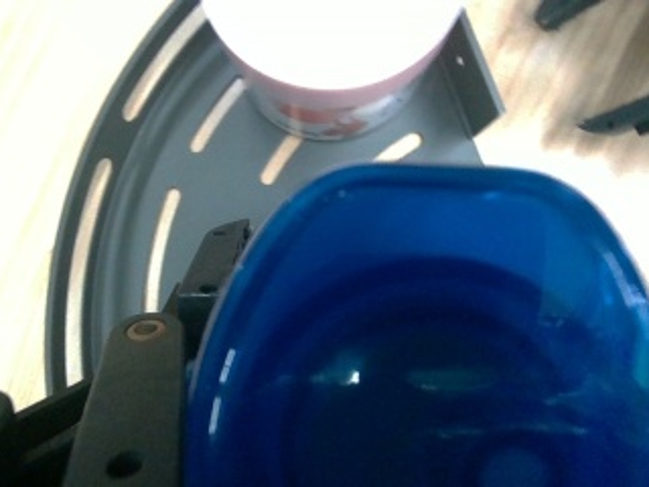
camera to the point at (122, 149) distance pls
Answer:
20.9 cm
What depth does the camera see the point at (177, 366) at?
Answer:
6.3 cm
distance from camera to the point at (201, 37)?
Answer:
21.6 cm
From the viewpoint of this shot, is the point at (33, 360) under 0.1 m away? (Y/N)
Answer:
N
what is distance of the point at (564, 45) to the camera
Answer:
22.4 cm
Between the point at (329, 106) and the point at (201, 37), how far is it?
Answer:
9.3 cm
